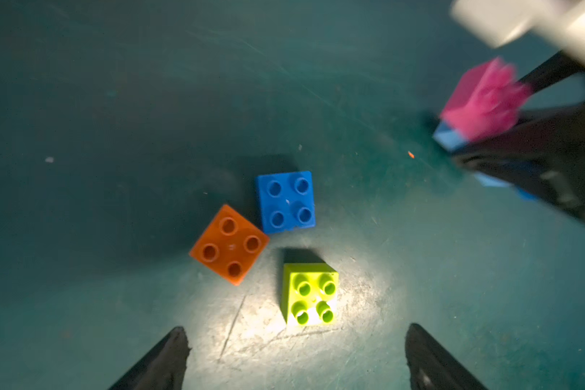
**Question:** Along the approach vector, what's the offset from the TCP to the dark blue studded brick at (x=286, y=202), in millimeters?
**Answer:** Approx. 57 millimeters.

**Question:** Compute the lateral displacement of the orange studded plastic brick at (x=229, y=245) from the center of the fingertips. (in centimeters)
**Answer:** Left by 3.6 centimeters.

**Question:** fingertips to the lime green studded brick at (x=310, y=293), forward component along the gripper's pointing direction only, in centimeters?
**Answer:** Approx. 3.7 centimeters.

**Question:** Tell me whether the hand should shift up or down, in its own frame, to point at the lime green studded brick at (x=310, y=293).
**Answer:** Down.

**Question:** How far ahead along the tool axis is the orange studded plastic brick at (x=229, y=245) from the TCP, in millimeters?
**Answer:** Approx. 40 millimeters.

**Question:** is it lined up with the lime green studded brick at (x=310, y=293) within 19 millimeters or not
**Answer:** No.

